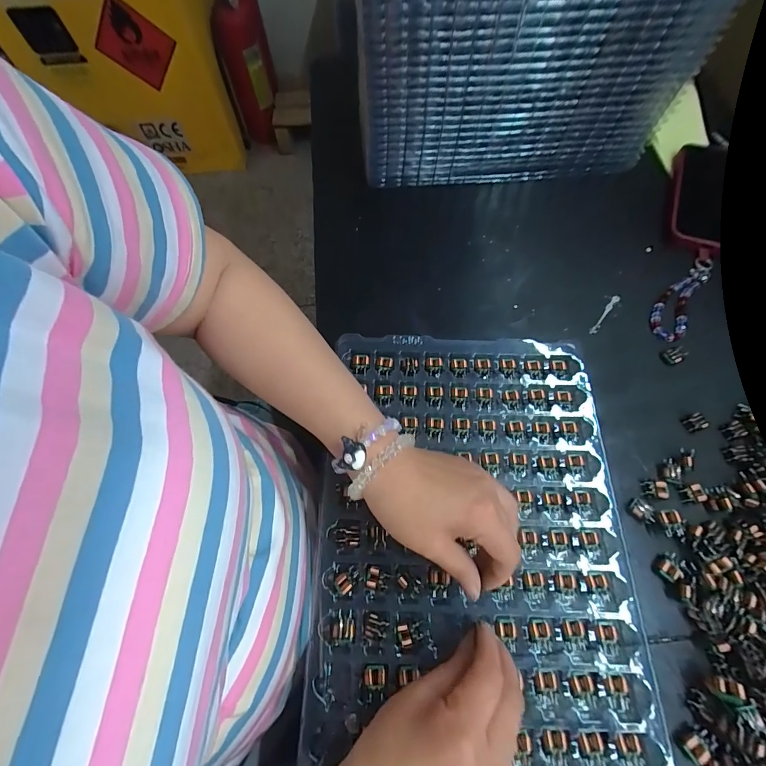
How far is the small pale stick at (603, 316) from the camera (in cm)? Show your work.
Endpoints: (618, 295), (589, 334)
Real span ≈ 5.1 cm
Span in pixels = √((618 − 589)² + (334 − 295)²) = 49 px
Focal length ≈ 370 px
Distance = focal length × real span ÷ span in pixels = 370 × 5.1 ÷ 49 = 38.5 cm
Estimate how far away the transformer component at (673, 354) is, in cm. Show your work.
Endpoints: (661, 361), (686, 351)
Real span ≈ 2.7 cm
Span in pixels = √((686 − 661)² + (361 − 351)²) = 27 px
Distance = focal length × real span ÷ span in pixels = 370 × 2.7 ÷ 27 = 37.0 cm
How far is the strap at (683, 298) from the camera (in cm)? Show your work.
Endpoints: (698, 256), (662, 341)
Real span ≈ 9.8 cm
Span in pixels = √((698 − 662)² + (341 − 256)²) = 92 px
Distance = focal length × real span ÷ span in pixels = 370 × 9.8 ÷ 92 = 39.4 cm
